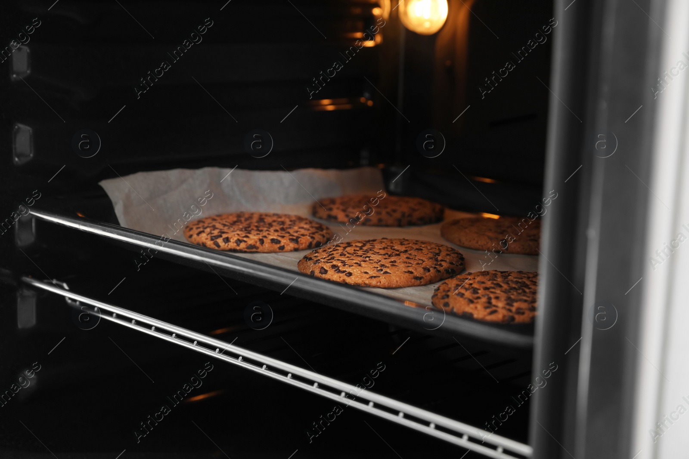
How much does the golden brown cookie near (384, 263) measure along its longest side? In inches, please. Round it. Return JSON.
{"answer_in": 4}

